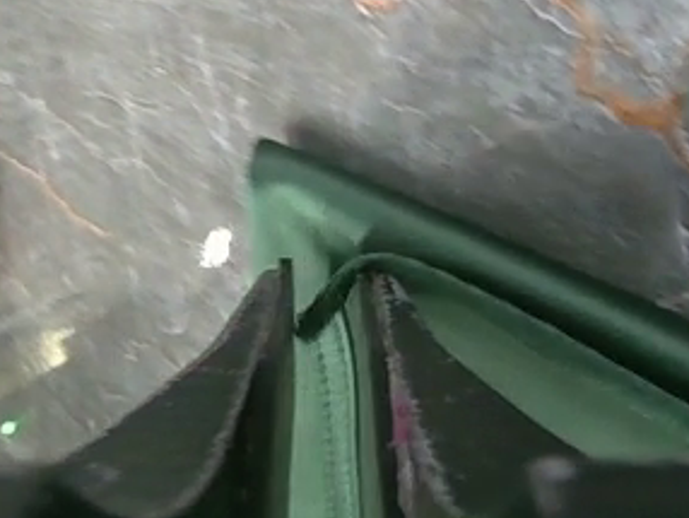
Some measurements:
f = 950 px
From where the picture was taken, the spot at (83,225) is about 10.4 inches away.
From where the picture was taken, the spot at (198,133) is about 8.0 inches away.
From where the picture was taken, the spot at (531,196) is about 5.7 inches away.
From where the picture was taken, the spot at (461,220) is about 6.1 inches away.
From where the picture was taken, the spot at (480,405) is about 3.7 inches away.
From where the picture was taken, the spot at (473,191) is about 6.0 inches away.
